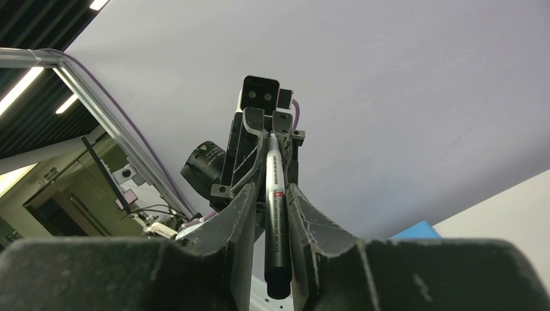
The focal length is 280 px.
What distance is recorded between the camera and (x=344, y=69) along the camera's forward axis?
66.1 cm

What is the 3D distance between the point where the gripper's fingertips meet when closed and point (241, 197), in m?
0.03

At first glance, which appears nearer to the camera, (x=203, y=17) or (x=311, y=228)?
(x=311, y=228)

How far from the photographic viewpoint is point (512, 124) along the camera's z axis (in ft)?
2.14

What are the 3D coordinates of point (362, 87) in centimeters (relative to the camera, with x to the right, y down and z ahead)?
(21.2, -16.6, 66.9)

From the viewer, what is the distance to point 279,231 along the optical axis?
113 mm

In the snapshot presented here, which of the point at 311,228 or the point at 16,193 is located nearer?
the point at 311,228

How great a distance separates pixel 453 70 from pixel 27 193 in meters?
5.84

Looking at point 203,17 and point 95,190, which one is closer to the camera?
point 203,17

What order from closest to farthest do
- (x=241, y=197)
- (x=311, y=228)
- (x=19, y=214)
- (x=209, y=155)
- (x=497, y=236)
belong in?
(x=311, y=228) < (x=241, y=197) < (x=209, y=155) < (x=497, y=236) < (x=19, y=214)

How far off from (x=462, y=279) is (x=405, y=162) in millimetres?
750

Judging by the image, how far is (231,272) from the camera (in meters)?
0.06

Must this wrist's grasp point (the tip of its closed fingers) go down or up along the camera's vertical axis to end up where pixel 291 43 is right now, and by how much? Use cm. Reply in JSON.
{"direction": "up", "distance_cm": 28.2}

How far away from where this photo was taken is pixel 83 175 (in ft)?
14.65

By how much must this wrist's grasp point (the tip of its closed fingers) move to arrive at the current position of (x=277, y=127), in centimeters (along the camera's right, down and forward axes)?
(0.5, -4.5, 12.1)

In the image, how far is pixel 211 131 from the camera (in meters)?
0.75

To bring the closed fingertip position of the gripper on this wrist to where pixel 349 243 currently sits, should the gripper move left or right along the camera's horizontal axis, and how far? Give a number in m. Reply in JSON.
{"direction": "right", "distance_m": 0.021}

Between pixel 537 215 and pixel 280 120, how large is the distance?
60.1cm

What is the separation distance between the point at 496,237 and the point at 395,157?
0.858ft

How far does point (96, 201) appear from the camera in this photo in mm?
4560

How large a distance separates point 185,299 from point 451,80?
0.76m

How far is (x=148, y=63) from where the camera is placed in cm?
71.3

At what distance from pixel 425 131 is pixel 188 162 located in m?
0.59

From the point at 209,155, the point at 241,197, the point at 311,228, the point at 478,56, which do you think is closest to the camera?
the point at 311,228

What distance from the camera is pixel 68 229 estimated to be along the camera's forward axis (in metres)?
4.55

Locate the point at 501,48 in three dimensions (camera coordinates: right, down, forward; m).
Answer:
(0.498, -0.237, 0.607)

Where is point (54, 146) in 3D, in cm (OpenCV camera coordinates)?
(-313.1, -13.9, 396.2)
